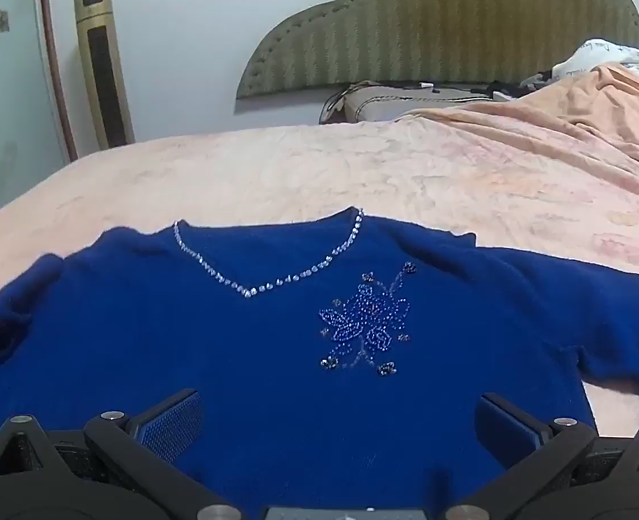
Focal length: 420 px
Which is at a greater distance from the camera, the blue sweater near (x=259, y=357) or the headboard near (x=457, y=21)?
The headboard

Need depth of the pink bedspread near (x=292, y=175) from the camera.
54.3 centimetres

Looking at this photo, what's the depth of pixel (x=378, y=481)?
16.0 centimetres

Taking 200 centimetres as the threshold, is pixel (x=364, y=117) beyond it from the camera?
No

I need to know which is nearer the camera, pixel (x=221, y=104) or pixel (x=402, y=95).
Pixel (x=402, y=95)

